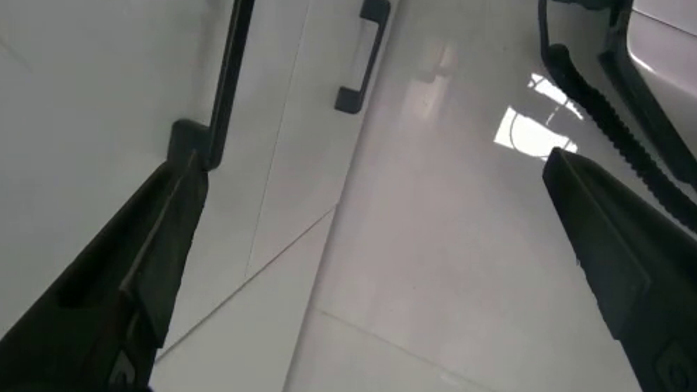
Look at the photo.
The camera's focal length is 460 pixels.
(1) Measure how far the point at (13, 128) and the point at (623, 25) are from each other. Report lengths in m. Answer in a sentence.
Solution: The distance of the point at (13, 128) from the point at (623, 25) is about 0.357 metres.
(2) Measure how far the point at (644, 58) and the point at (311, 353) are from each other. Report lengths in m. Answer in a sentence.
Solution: The distance of the point at (644, 58) from the point at (311, 353) is about 0.630 metres.
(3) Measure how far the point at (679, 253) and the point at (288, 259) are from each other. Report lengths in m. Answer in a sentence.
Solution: The distance of the point at (679, 253) from the point at (288, 259) is about 0.400 metres.
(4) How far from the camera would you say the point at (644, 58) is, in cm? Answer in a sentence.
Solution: The range from the camera to the point at (644, 58) is 31.1 centimetres.
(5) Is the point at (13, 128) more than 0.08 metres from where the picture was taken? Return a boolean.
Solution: true
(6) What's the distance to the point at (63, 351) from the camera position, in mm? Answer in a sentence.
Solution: Measured from the camera, the point at (63, 351) is 67 millimetres away.
